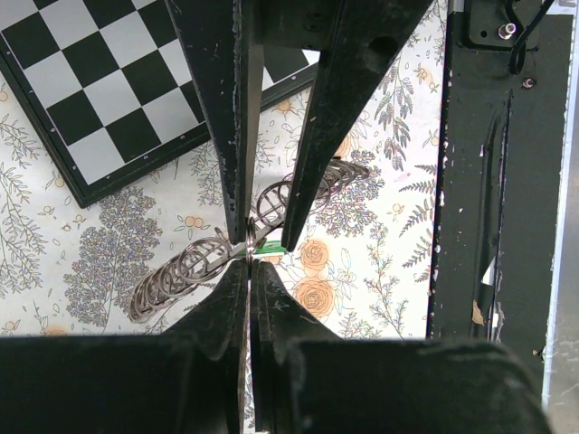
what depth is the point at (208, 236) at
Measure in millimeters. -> Estimated at 350 mm.
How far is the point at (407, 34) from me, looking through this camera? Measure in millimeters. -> The depth is 92 mm.
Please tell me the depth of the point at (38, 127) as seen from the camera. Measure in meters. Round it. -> Somewhere near 0.31 m.
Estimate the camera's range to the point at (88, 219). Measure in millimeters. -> Its depth is about 335 mm.
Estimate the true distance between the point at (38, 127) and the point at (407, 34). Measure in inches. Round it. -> approx 13 in
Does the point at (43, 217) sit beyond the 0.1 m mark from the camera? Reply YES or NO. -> YES
